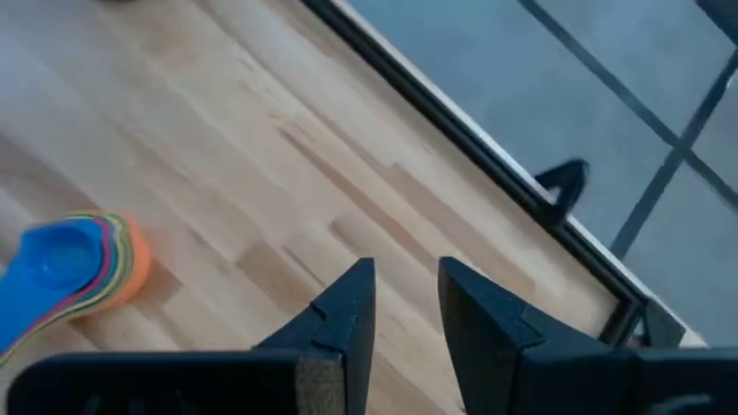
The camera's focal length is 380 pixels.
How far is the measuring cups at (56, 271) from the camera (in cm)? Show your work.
True size ~ 7.7 cm
Endpoints: (33, 227), (80, 316)
Size in the image = sqrt((80 - 33)**2 + (316 - 227)**2) = 101 px
Distance = focal length * true size / size in the image = 380 * 7.7 / 101 = 29.0 cm
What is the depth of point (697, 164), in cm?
168.1
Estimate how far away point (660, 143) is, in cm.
165.8
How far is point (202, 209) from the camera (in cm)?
38.3
